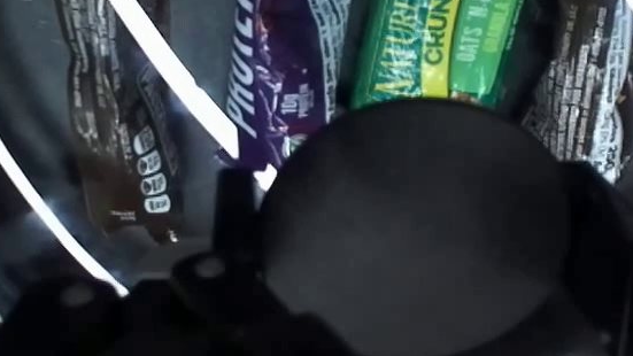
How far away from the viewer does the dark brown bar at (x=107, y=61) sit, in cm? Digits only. 23.5
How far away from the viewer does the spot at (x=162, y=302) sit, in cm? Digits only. 12.0
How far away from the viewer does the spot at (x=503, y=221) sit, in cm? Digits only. 15.5
